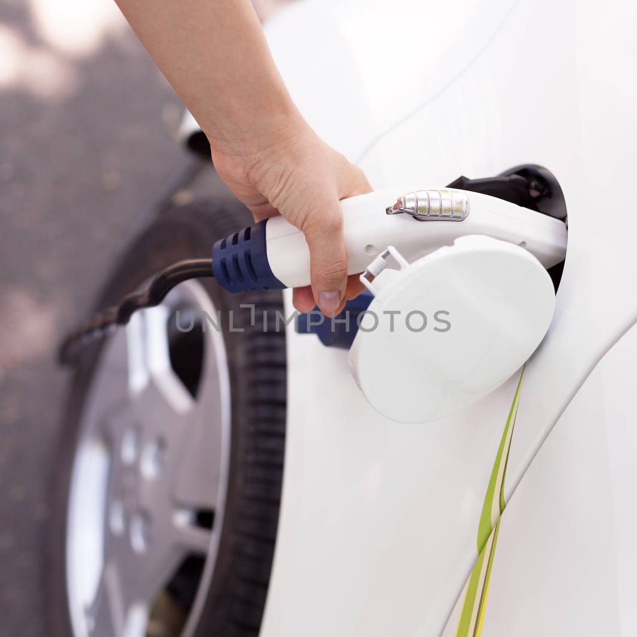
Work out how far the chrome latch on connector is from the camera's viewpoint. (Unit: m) 0.671 metres
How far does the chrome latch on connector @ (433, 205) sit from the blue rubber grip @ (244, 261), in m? 0.175 metres
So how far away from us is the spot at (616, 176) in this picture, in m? 0.669 metres
